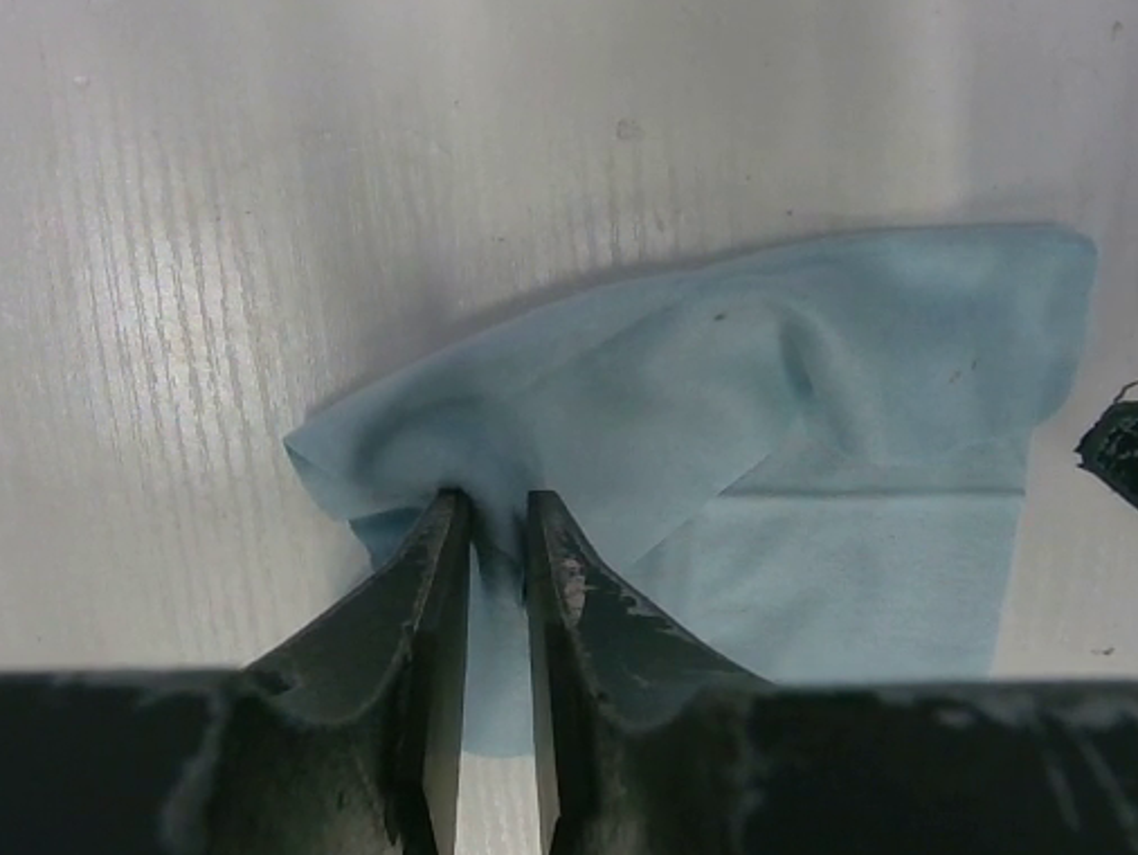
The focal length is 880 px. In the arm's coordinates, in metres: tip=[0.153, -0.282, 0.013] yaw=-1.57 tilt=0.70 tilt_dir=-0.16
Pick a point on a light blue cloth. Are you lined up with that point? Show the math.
Light blue cloth: pixel (781, 433)
Going straight down, the gripper lands at: (493, 511)
Offset right in the picture ≈ 0.050 m
Offset up in the picture ≈ 0.012 m
Picture right, in the arm's axes = (cos(yaw), sin(yaw)) = (cos(-1.57), sin(-1.57)) = (0.001, -1.000)
Picture up, in the arm's axes = (-sin(yaw), cos(yaw)) = (1.000, 0.001)
Move = offset right * picture right + offset up * picture up = 0.050 * (0.001, -1.000) + 0.012 * (1.000, 0.001) = (0.012, -0.050) m
Target = tip + move = (0.153, -0.282) + (0.012, -0.050) = (0.165, -0.332) m
Distance to move = sqrt(0.012^2 + (-0.050)^2) = 0.051 m
Lined up (within 0.02 m)? 0.051 >= 0.02, so no
